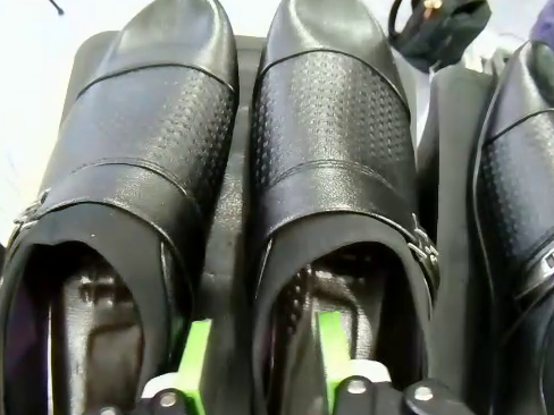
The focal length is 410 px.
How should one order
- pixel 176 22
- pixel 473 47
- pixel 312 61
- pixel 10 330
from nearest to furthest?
pixel 10 330, pixel 312 61, pixel 176 22, pixel 473 47

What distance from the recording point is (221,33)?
8.14 inches

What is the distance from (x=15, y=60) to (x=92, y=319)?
1.625 m

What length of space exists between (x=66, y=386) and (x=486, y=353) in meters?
0.229

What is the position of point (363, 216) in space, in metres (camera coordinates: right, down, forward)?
(0.029, 0.003, 0.134)

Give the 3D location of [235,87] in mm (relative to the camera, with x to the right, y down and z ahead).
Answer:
(-21, -63, 210)

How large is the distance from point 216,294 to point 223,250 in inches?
0.93

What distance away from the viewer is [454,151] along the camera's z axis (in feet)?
0.787

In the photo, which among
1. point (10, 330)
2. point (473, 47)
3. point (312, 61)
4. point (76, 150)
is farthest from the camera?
point (473, 47)

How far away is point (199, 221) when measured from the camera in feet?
0.536

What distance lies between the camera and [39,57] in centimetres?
135.3

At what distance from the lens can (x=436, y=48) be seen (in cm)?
147.2

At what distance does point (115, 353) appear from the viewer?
173mm

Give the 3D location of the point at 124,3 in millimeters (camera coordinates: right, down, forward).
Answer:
(-633, -865, 1508)

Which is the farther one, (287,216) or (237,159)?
(237,159)

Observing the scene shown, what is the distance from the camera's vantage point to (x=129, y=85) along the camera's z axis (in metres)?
0.186

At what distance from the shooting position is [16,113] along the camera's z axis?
1252 mm

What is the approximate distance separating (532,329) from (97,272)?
216 millimetres

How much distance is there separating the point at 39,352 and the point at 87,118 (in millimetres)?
111

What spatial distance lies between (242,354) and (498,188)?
16.9 cm

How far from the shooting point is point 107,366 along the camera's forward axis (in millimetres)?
170

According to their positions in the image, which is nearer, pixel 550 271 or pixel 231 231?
pixel 550 271

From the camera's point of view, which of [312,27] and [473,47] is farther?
[473,47]
